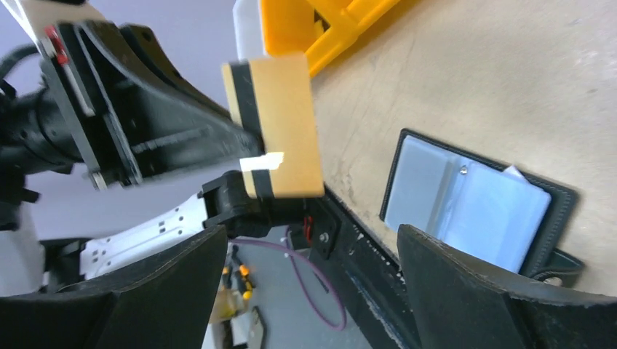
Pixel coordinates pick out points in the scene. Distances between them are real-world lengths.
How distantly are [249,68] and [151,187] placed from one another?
22.89 inches

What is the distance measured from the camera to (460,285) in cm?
8.4

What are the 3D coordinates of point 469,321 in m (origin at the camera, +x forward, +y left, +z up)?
(0.079, -0.039, -0.036)

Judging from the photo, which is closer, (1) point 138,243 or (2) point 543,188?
(2) point 543,188

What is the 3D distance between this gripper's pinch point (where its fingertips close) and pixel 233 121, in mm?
92

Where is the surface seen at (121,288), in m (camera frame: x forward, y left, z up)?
(0.071, 0.044, -0.025)

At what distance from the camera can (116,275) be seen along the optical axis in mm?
84

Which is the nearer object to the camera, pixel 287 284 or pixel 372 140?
pixel 372 140

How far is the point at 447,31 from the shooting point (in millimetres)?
267

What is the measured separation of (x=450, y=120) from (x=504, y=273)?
0.690 feet

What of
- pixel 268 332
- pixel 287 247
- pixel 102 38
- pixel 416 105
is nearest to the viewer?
pixel 102 38

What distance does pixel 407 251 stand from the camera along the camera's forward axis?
13.0 cm

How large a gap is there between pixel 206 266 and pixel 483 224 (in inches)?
8.23

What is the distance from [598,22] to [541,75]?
0.037 meters

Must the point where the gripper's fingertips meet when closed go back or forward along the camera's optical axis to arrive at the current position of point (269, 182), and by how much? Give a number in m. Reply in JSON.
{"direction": "forward", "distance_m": 0.057}

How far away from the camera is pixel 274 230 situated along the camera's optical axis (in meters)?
0.622

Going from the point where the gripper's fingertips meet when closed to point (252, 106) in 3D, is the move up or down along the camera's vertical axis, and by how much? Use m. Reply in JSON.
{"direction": "up", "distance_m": 0.070}

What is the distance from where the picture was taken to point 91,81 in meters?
0.183

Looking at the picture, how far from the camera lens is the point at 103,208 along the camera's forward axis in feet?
2.114

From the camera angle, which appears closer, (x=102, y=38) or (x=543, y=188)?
(x=102, y=38)

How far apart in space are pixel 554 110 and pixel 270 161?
7.33 inches

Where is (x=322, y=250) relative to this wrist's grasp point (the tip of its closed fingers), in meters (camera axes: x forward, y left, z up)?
(0.309, -0.014, -0.077)

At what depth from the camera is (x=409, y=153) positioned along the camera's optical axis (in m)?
0.303

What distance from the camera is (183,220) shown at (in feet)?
1.372

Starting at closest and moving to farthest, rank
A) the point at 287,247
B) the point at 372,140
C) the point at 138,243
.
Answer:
the point at 372,140 → the point at 138,243 → the point at 287,247

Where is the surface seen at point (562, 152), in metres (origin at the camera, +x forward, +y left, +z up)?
(0.199, -0.159, 0.017)

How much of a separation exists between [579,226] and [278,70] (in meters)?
0.208
